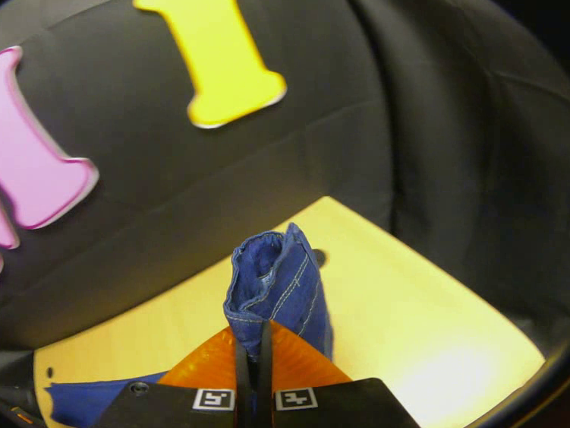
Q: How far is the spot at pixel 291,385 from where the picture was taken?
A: Along the camera's viewing axis, the spot at pixel 291,385 is 6.9 cm out.
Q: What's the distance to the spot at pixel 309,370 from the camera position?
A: The spot at pixel 309,370 appears at a camera distance of 7.9 cm.
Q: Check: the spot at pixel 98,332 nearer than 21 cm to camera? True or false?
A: false
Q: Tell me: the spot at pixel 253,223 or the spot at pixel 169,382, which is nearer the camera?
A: The nearer to the camera, of the spot at pixel 253,223 and the spot at pixel 169,382, is the spot at pixel 169,382.
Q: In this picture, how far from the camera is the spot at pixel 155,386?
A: The camera sees the spot at pixel 155,386 at a depth of 5.1 cm.
